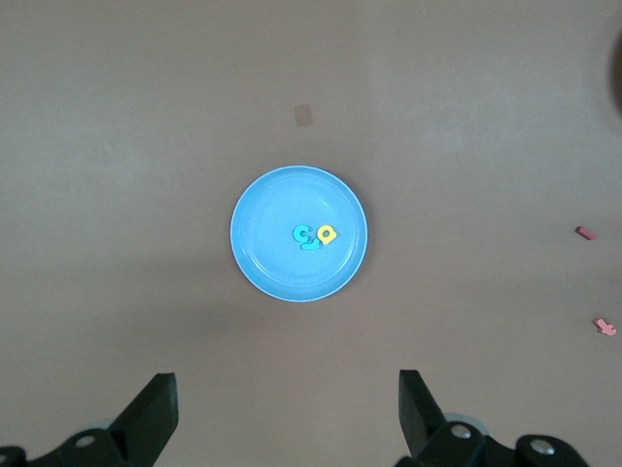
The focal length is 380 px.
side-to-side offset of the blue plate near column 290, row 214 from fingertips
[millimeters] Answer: About 25 mm to the left.
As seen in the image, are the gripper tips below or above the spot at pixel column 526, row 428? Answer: In the image, the gripper tips are above the spot at pixel column 526, row 428.
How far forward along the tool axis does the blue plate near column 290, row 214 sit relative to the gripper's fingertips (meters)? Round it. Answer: Around 0.40 m forward.
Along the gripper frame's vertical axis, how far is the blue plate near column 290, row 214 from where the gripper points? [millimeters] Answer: Move the gripper 62 mm up.
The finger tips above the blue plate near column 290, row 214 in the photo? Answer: No.
